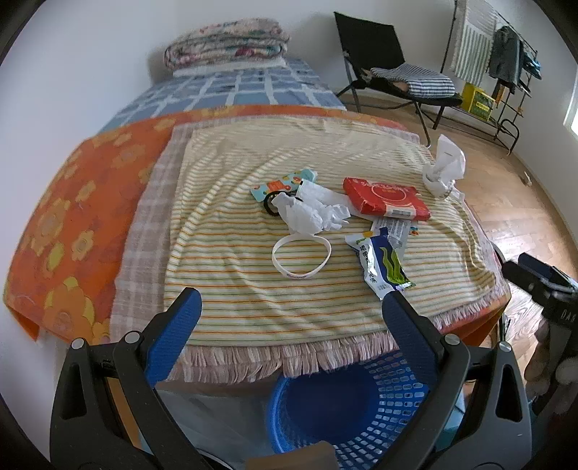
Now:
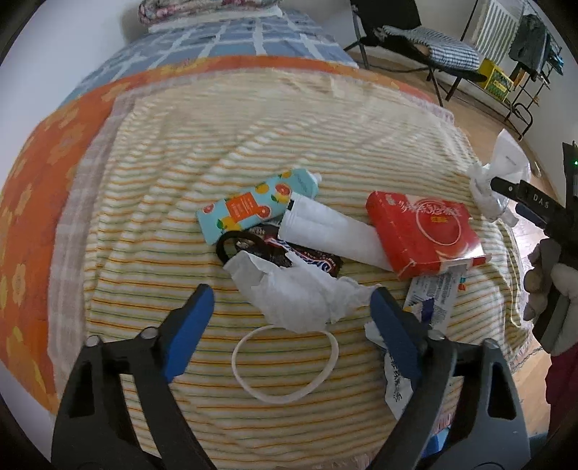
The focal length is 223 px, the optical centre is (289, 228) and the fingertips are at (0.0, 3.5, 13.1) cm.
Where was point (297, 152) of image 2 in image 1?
[303, 163]
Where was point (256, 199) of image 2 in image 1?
[283, 182]
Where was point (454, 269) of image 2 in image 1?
[401, 215]
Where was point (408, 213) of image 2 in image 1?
[366, 187]
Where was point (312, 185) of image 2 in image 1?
[312, 176]
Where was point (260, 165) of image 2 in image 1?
[283, 169]
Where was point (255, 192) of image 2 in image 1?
[282, 180]
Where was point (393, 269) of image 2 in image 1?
[359, 212]
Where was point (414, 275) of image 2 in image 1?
[374, 217]
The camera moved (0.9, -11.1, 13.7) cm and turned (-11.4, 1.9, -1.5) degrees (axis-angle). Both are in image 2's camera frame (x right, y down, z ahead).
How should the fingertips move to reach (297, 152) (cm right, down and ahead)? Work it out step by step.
Match in image 1: (303, 163)
Lens distortion: small
Without the rotation = (303, 163) rotated by (11.4, -1.9, 1.5) degrees = (299, 112)
Shift in y = 112 - 152 = -40 px
Pixels from centre = 112 - 228 = -116 px
Depth = (focal length · move down - pixels from centre · move ahead) / shift = (223 · (-11.1) - (-116) · 13.7) / (-40) = (-2475.3 - (-1589.2)) / (-40) = -886.1 / (-40) = 22.2 cm
Right of the camera ≈ 0.8 cm
Down from the camera ≈ -7.8 cm
Offset = (right, down, depth) - fingertips = (0.8, -7.8, 22.2) - (0.0, 3.5, 13.1) = (0.8, -11.3, 9.1) cm
Would the fingertips close on that exact spot? no
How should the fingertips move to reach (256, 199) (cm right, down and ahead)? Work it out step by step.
Match in image 1: (283, 182)
Lens distortion: small
Without the rotation = (283, 182) rotated by (11.4, -1.9, 1.5) degrees = (277, 133)
Shift in y = 133 - 199 = -66 px
Pixels from centre = 133 - 228 = -95 px
Depth = (focal length · move down - pixels from centre · move ahead) / shift = (223 · (-11.1) - (-95) · 13.7) / (-66) = (-2475.3 - (-1301.5)) / (-66) = -1173.8 / (-66) = 17.8 cm
Right of the camera = (x - centre x) · depth / focal length = (256 - 289) · 17.8 / 223 = -2.6 cm
Down from the camera = (y - centre y) · depth / focal length = (199 - 228) · 17.8 / 223 = -2.3 cm
Offset = (right, down, depth) - fingertips = (-2.6, -2.3, 17.8) - (0.0, 3.5, 13.1) = (-2.6, -5.8, 4.7) cm
Would the fingertips close on that exact spot? no
